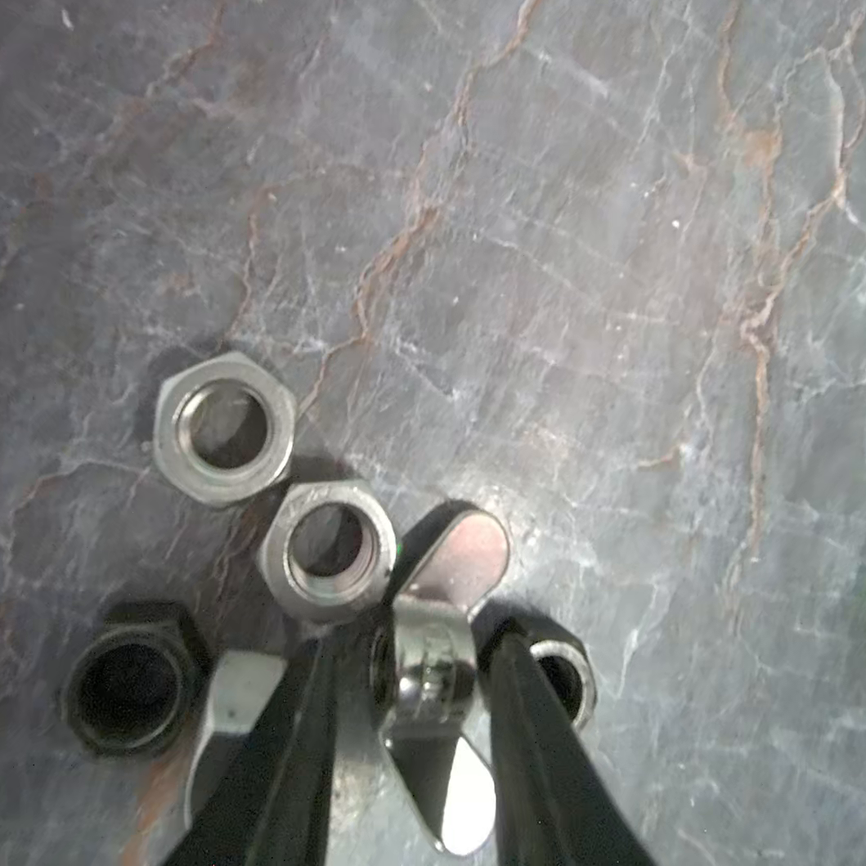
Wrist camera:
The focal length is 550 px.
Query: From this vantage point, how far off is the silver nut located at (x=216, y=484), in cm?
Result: 9.4 centimeters.
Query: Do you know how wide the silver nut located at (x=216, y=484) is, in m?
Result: 0.023 meters.
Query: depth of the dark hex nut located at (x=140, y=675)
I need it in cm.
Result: 9.7 centimeters.
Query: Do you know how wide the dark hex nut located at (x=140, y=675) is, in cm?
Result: 2.0 centimeters.
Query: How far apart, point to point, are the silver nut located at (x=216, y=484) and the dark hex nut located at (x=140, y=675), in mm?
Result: 35 millimeters.
